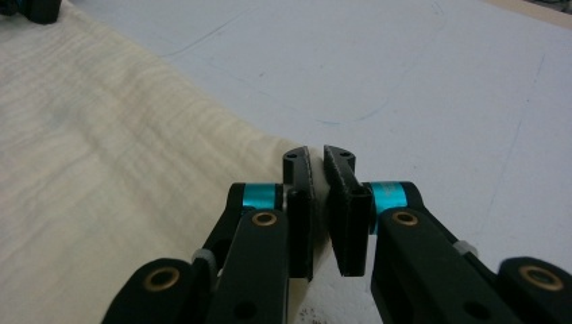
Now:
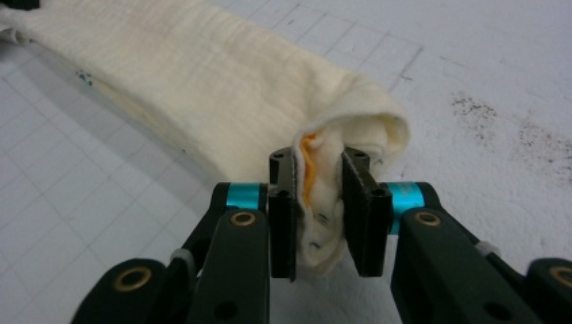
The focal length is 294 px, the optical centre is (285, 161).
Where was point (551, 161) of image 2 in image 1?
out of view
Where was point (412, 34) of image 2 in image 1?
hidden
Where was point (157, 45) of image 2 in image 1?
out of view
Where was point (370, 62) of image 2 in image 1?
hidden
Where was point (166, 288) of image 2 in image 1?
on the gripper
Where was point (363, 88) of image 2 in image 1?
hidden
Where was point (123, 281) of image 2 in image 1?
on the gripper
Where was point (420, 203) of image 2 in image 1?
on the gripper
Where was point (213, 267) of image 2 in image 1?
on the gripper
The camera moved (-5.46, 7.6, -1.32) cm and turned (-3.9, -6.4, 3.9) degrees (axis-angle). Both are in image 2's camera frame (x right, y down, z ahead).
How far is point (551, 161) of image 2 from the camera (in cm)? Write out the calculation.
Same point in image 1: out of view, so can't triangulate
Depth: about 11.1 cm
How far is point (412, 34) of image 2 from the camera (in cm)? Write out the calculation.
Same point in image 1: hidden, so can't triangulate
Depth: about 15.4 cm
